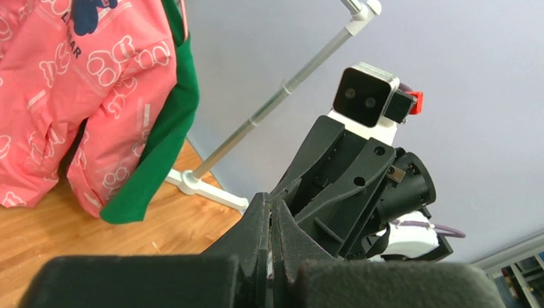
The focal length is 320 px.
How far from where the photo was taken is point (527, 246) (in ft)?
2.23

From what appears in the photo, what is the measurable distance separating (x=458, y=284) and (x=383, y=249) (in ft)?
1.24

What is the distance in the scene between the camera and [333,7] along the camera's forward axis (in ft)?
2.50

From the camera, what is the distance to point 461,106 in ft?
2.30

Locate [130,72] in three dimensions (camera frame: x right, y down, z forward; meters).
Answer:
(-0.165, -0.095, 0.379)

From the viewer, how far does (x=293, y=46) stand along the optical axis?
817mm

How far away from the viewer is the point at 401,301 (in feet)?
0.10

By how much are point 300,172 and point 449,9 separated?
65.9 centimetres

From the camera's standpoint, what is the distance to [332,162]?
0.801 ft

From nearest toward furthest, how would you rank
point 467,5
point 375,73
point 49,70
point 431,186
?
point 375,73 < point 431,186 < point 49,70 < point 467,5

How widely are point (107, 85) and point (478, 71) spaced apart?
2.283ft

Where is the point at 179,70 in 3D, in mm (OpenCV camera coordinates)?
(-117, -106, 412)

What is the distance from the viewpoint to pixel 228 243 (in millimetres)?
89

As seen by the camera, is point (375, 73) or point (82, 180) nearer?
point (375, 73)

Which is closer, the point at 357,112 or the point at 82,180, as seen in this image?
the point at 357,112

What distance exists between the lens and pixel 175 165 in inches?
32.33

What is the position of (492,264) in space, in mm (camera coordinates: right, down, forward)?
(499, 250, 716)

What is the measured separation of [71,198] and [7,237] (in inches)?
4.69

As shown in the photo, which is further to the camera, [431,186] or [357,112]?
[431,186]

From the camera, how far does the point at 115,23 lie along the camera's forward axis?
0.35 m

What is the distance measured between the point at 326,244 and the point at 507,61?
671 mm

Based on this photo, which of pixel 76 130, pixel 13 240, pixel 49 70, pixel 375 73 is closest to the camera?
pixel 375 73

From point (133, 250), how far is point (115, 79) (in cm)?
35.5
